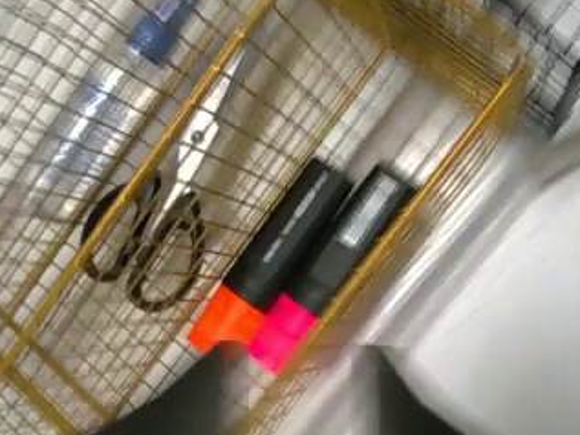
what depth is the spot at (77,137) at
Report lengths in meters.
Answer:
0.371 m
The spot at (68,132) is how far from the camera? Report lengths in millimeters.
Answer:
371 mm
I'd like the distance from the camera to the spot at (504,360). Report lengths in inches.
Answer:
13.5 in
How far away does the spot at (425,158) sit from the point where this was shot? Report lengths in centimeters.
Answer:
36.0 cm
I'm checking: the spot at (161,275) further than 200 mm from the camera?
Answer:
yes
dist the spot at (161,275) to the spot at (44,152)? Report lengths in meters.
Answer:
0.090 m
